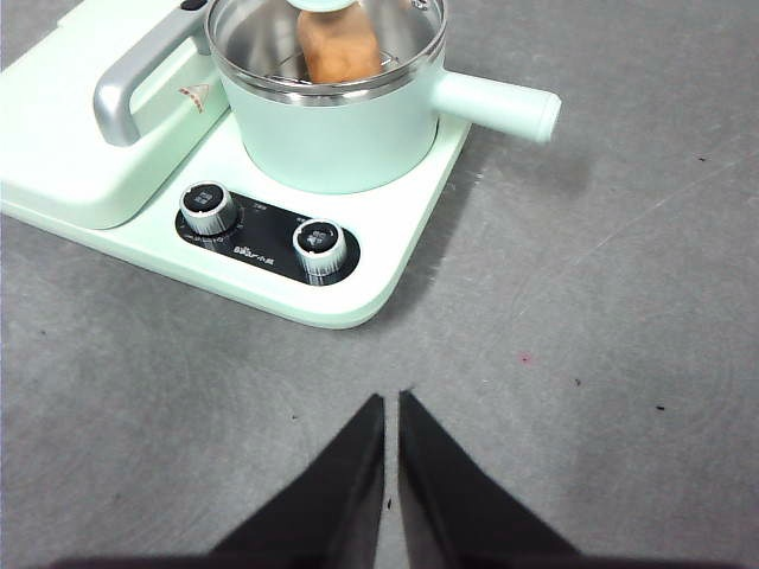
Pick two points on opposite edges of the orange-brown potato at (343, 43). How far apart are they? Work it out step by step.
True size ≈ 5.0 cm
Endpoints: (304, 49), (376, 38)
Size in the image = √((376 − 304)² + (49 − 38)²) = 73 px
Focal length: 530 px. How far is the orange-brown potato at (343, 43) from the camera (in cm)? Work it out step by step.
Distance = focal length × true size / size in the image = 530 × 5.0 / 73 = 36.3 cm
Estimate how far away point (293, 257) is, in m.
0.35
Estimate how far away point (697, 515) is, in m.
0.32
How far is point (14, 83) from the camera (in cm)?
40.9
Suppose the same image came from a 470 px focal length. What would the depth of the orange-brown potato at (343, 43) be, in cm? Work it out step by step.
Distance = focal length × true size / size in the image = 470 × 5.0 / 73 = 32.2 cm
